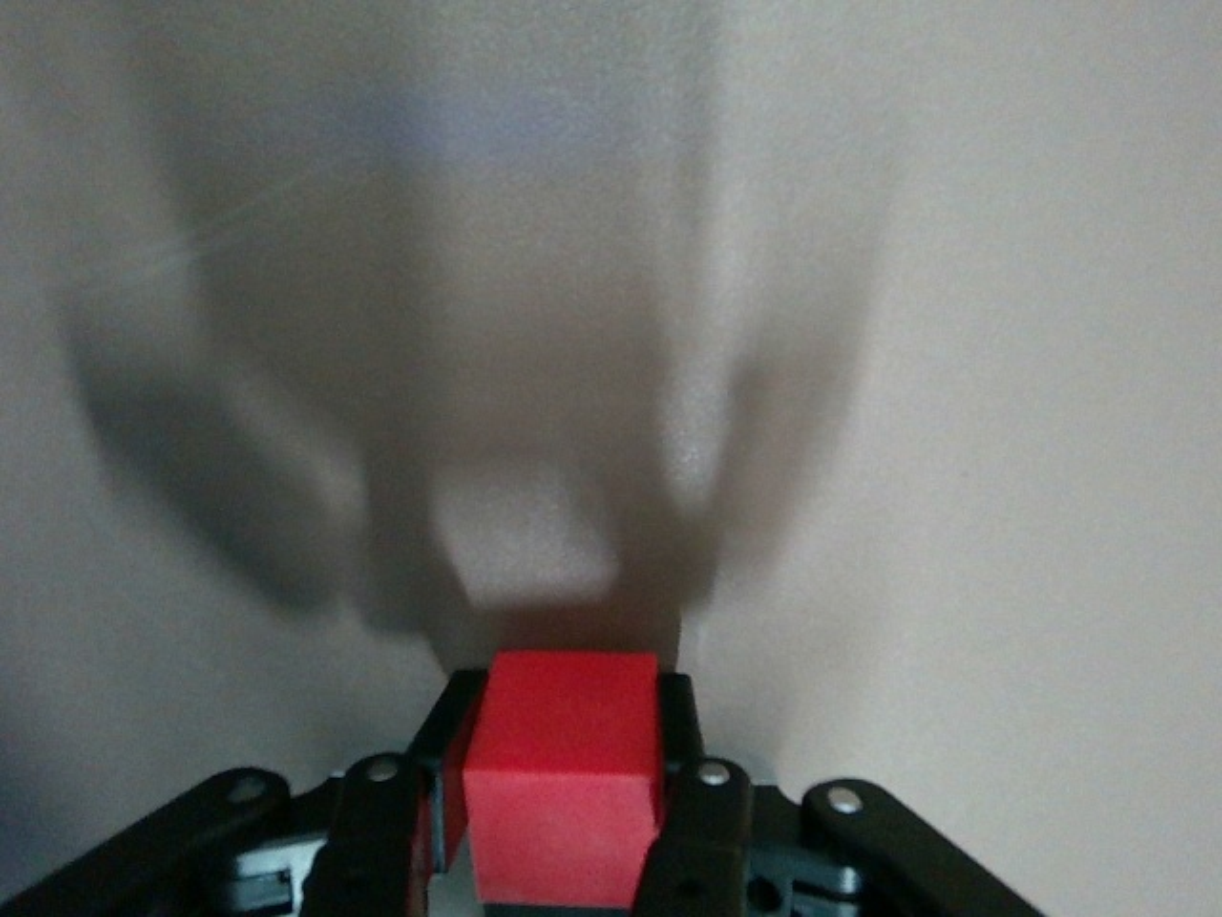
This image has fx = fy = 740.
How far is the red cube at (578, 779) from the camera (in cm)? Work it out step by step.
True size ~ 3.3 cm
Edge pixels: (464, 779), (661, 779)
Size in pixels = 661 - 464 = 197 px
Depth = focal length * true size / size in pixels = 740 * 3.3 / 197 = 12.4 cm
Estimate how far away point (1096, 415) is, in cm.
13.9
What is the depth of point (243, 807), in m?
0.107
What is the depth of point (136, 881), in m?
0.092
